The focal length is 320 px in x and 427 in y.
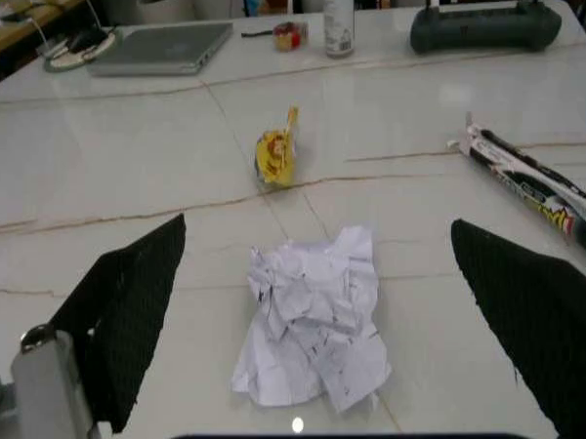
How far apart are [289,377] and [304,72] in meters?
0.444

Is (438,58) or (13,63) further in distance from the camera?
(13,63)

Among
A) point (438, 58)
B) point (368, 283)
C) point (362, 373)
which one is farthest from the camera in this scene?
point (438, 58)

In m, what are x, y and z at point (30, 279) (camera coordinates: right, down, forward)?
(-0.322, 0.055, 0.374)

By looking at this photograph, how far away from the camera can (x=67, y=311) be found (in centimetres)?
7.4

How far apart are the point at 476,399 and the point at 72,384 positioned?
256 mm

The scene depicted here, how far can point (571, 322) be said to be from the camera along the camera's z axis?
0.072m

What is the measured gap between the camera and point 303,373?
0.246 meters

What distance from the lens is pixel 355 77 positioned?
0.540 metres

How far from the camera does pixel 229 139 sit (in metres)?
0.488

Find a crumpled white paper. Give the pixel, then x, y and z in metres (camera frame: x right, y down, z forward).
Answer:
(313, 317), at (0.014, 0.054, 0.235)

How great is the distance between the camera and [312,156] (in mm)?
431

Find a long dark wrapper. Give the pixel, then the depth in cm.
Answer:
[527,177], 31.9 cm

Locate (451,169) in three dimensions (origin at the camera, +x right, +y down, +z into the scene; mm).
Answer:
(186, -44, 376)

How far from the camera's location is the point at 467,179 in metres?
0.362

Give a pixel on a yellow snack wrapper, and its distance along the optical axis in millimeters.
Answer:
(276, 153), 416 millimeters

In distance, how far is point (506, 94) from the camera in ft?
1.470

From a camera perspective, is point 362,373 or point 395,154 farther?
point 395,154

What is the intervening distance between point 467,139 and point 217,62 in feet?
1.646

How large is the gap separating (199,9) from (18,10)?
1.268 meters
